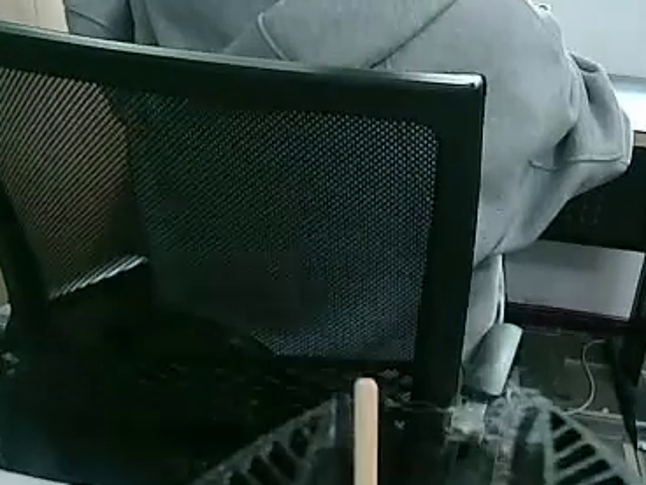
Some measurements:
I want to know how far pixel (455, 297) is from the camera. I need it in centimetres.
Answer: 60.0 centimeters
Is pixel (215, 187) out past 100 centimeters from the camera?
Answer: No
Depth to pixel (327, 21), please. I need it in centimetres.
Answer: 71.6 centimeters
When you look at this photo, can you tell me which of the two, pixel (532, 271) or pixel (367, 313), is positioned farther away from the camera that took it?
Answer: Pixel (532, 271)
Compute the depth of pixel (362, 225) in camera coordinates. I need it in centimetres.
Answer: 61.4 centimeters
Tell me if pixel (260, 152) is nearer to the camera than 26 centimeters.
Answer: No
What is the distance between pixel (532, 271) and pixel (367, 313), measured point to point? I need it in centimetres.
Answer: 157.5 centimeters
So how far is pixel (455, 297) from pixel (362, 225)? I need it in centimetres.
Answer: 9.0 centimeters
